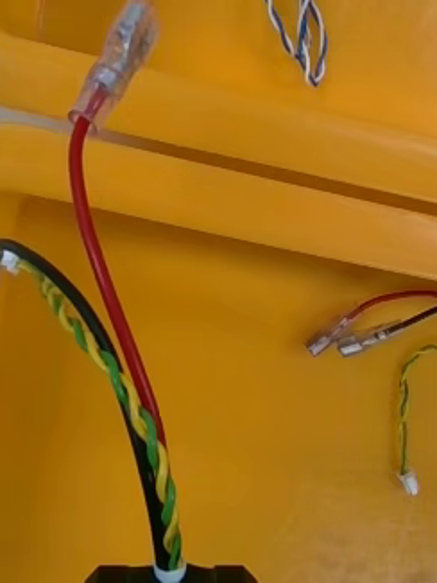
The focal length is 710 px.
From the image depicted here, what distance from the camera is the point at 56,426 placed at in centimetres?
23.3

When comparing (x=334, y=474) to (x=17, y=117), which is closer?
(x=17, y=117)

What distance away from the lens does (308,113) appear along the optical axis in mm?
159

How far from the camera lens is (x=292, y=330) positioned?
236 millimetres

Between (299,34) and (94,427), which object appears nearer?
(299,34)

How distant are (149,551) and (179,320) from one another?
0.271 feet

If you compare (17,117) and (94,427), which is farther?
(94,427)

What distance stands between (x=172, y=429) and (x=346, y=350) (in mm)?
63

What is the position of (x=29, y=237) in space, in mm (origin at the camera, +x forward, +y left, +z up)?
(218, 59, 17)

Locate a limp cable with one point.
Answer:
(124, 386)

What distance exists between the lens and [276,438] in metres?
0.245

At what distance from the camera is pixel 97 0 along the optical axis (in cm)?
20.5

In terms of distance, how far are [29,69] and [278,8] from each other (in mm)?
96

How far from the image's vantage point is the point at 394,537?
259 millimetres

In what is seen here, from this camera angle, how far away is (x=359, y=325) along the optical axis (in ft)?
0.778

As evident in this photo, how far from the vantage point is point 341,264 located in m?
0.233

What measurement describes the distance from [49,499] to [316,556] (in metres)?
0.096

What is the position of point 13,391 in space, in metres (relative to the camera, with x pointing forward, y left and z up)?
(0.229, 0.067, -0.033)
